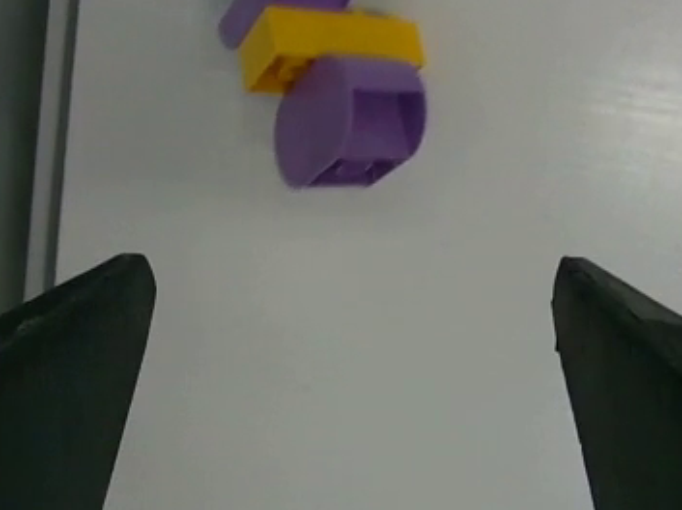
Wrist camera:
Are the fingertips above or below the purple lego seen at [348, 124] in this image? below
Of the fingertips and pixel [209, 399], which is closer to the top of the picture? the fingertips
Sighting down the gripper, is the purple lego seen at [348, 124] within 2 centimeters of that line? no
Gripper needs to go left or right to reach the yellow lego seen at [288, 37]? left
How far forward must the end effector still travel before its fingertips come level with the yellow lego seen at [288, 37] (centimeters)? about 12.4 centimeters
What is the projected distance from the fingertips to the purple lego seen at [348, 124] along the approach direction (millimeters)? about 91 millimeters
